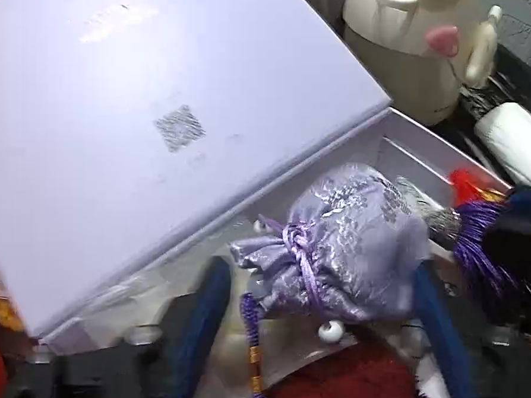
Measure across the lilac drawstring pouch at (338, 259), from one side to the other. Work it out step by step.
Physical span ≈ 5.1 cm
Opposite edges: (295, 201), (382, 318)
Apparent span = √((382 − 295)² + (318 − 201)²) = 146 px
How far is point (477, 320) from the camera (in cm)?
8.1
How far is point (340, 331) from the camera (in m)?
0.11
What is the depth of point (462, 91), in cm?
31.9
